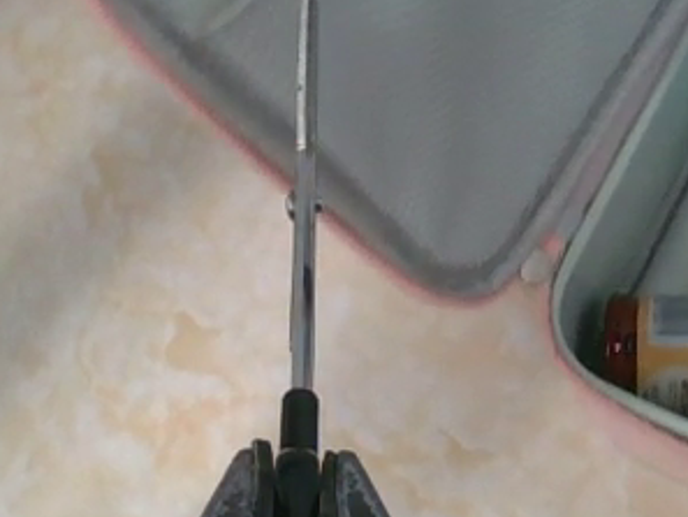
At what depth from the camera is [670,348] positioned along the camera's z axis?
35.8 centimetres

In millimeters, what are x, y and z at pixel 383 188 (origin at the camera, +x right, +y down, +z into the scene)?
(12, -20, 301)

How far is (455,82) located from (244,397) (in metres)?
0.219

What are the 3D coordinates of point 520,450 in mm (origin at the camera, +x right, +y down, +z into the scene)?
(74, 81, 416)

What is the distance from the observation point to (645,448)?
369mm

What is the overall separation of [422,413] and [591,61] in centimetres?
17.1

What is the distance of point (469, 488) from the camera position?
417 mm

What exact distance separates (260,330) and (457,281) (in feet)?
0.549

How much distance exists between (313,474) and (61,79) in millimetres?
519

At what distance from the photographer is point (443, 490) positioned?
16.56 inches

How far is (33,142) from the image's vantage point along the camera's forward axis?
0.588 metres

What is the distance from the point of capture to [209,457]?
1.532ft

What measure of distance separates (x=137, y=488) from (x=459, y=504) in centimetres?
15.9

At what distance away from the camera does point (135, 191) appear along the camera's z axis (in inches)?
21.49

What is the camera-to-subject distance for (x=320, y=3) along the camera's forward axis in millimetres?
265

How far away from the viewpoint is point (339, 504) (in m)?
0.113

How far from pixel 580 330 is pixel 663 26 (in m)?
0.110

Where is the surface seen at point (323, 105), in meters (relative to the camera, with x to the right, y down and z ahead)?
(-0.006, -0.041, 0.275)
